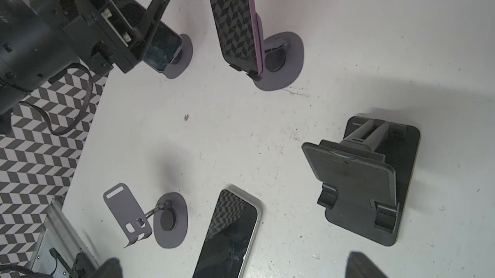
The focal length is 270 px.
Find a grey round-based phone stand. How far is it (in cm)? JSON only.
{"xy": [181, 61], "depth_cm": 52.5}
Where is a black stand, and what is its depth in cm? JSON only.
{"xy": [361, 168], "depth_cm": 19.9}
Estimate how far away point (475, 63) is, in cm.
26.2
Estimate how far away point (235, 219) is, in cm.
37.1
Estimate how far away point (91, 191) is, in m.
0.626
